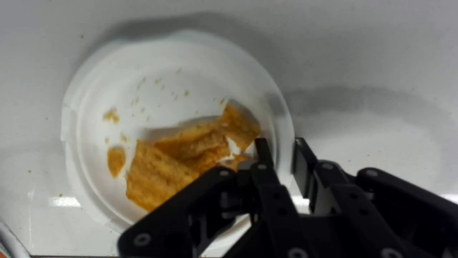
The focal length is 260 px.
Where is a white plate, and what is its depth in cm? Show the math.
Pixel: (136, 77)
Endpoints: (65, 151), (278, 90)
Size in the image = √((278 − 65)² + (151 − 90)²) = 222 px
Actual size ≈ 14.4 cm
Distance = focal length × actual size / size in the image = 260 × 14.4 / 222 = 16.9 cm
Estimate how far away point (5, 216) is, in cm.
20.5
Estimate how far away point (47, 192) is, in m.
0.197
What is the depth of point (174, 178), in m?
0.171
